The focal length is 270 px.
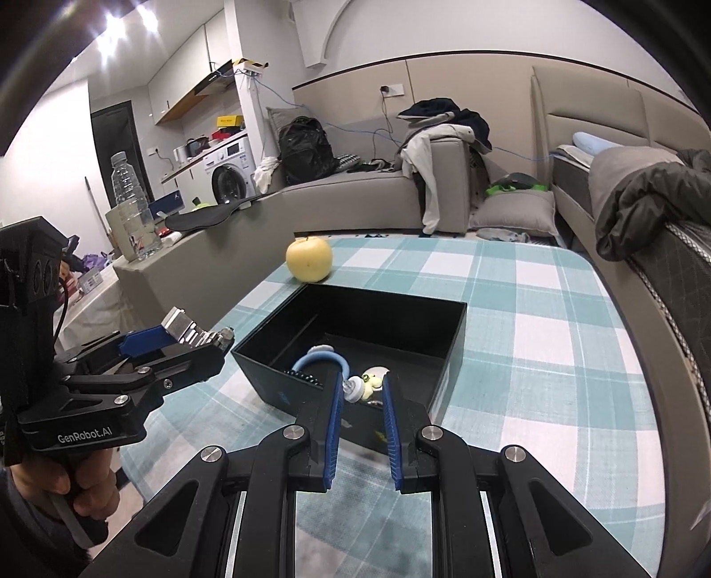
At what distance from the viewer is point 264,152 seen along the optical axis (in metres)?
1.673

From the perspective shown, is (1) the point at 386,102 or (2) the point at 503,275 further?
(1) the point at 386,102

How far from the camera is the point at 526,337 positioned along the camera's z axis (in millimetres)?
263

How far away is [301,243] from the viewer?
0.410m

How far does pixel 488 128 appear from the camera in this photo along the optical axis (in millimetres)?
1137

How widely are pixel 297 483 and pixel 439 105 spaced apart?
160.9cm

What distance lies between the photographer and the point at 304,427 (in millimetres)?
81

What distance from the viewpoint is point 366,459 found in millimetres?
193

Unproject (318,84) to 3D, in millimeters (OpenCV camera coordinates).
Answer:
(-361, -1796, 1633)

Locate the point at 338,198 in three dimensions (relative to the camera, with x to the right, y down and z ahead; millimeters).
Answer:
(-136, -601, 1408)

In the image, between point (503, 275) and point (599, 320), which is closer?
point (599, 320)

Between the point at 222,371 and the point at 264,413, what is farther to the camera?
the point at 222,371

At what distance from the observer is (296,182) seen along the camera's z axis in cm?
157.1

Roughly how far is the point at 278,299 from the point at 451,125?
3.982 ft

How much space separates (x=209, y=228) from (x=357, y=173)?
1.255 m

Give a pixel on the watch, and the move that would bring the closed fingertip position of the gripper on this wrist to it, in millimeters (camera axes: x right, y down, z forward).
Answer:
[189, 331], offset (-123, -20, 34)

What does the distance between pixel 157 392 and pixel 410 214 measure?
1.371m

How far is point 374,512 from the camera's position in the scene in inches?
6.11
